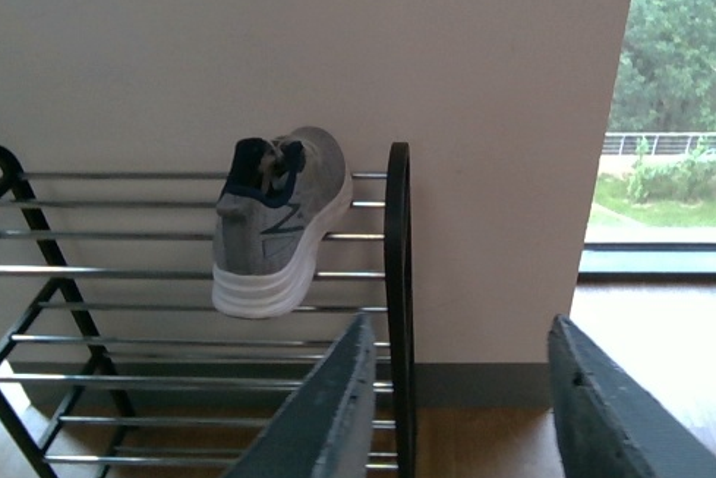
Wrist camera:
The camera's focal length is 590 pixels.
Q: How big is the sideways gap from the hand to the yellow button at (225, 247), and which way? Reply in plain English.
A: The camera can't see the yellow button from here.
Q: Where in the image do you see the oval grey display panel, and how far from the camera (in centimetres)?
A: No oval grey display panel in view, so I can't say.
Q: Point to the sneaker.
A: (276, 223)
